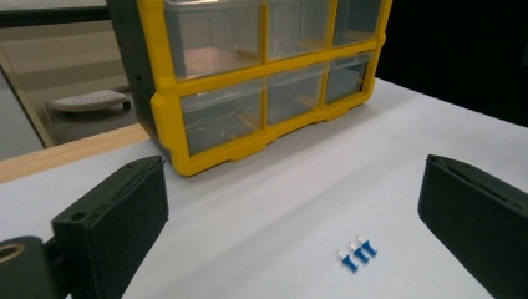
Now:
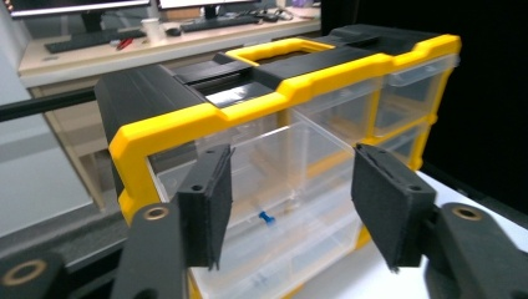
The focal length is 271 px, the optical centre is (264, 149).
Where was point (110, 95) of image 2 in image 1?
out of view
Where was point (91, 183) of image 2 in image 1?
[47, 136]
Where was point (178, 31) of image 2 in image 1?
out of view
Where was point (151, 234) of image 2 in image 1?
on the gripper
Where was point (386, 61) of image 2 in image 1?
out of view
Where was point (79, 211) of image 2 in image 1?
hidden
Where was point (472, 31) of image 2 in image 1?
out of view
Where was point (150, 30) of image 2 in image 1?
out of view
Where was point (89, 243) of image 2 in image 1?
hidden
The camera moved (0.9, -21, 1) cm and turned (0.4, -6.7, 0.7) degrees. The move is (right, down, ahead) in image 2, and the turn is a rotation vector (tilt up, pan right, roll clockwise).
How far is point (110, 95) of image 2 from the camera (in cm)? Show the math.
Match in image 1: out of view, so can't triangulate
Depth ≈ 21.6 cm
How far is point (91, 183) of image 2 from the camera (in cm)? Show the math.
Match in image 1: (47, 136)
Lens distortion: small
Without the rotation = (47, 136) rotated by (-0.4, 6.7, -0.7) degrees = (95, 141)
Parallax in y = 141 − 183 = -42 px
Pixels from centre = 141 − 149 = -8 px
Depth = (focal length × move down − pixels from centre × move ahead) / parallax = (271 × (-21) − (-8) × 1) / (-42) = (-5691 − (-8)) / (-42) = -5683 / (-42) = 135.3 cm
